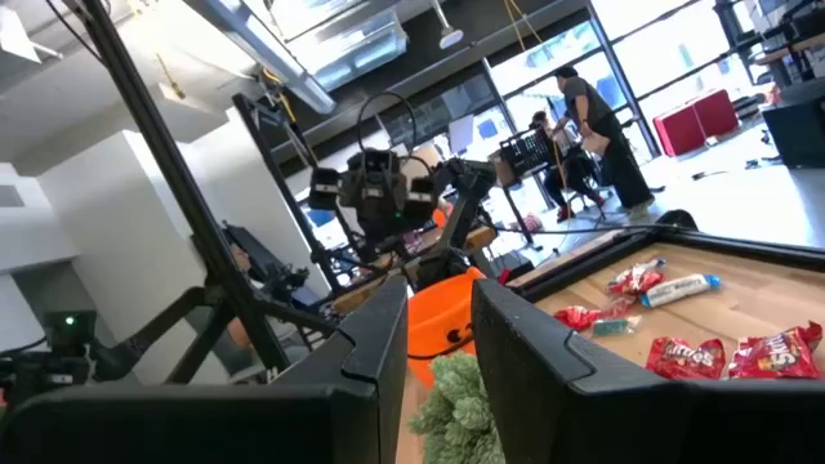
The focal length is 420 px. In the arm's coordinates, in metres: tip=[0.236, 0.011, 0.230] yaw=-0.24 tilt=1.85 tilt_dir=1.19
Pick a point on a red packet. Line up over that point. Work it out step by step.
Red packet: pixel (677, 361)
Going straight down, the gripper lands: below the picture
Gap right in the picture ≈ 0.165 m
Gap up in the picture ≈ 0.274 m
Picture right, in the arm's axes = (cos(yaw), sin(yaw)) = (cos(-0.24), sin(-0.24)) = (0.971, -0.238)
Picture up, in the arm's axes = (-sin(yaw), cos(yaw)) = (0.238, 0.971)
Move = gap right * picture right + gap up * picture up = 0.165 * (0.971, -0.238) + 0.274 * (0.238, 0.971) = (0.225, 0.227) m
New position = tip + move = (0.236, 0.011) + (0.225, 0.227) = (0.461, 0.238) m
Length of the move = sqrt(0.225^2 + 0.227^2) = 0.320 m
Lined up to begin with (within 0.02 m)? 0.320 >= 0.02, so no
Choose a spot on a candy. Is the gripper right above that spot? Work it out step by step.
Candy: pixel (775, 356)
Going straight down, the gripper lands: below the picture
Gap right in the picture ≈ 0.224 m
Gap up in the picture ≈ 0.234 m
Picture right, in the arm's axes = (cos(yaw), sin(yaw)) = (cos(-0.24), sin(-0.24)) = (0.971, -0.238)
Picture up, in the arm's axes = (-sin(yaw), cos(yaw)) = (0.238, 0.971)
Move = gap right * picture right + gap up * picture up = 0.224 * (0.971, -0.238) + 0.234 * (0.238, 0.971) = (0.273, 0.174) m
New position = tip + move = (0.236, 0.011) + (0.273, 0.174) = (0.509, 0.185) m
Length of the move = sqrt(0.273^2 + 0.174^2) = 0.324 m
Lined up (within 0.02 m)? 0.324 >= 0.02, so no
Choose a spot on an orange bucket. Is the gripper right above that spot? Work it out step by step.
Orange bucket: pixel (447, 316)
Going straight down, the gripper lands: below the picture
Gap right in the picture ≈ -0.014 m
Gap up in the picture ≈ 0.393 m
Picture right, in the arm's axes = (cos(yaw), sin(yaw)) = (cos(-0.24), sin(-0.24)) = (0.971, -0.238)
Picture up, in the arm's axes = (-sin(yaw), cos(yaw)) = (0.238, 0.971)
Move = gap right * picture right + gap up * picture up = -0.014 * (0.971, -0.238) + 0.393 * (0.238, 0.971) = (0.080, 0.385) m
New position = tip + move = (0.236, 0.011) + (0.080, 0.385) = (0.316, 0.396) m
Length of the move = sqrt(0.080^2 + 0.385^2) = 0.393 m
Lined up (within 0.02 m)? 0.393 >= 0.02, so no
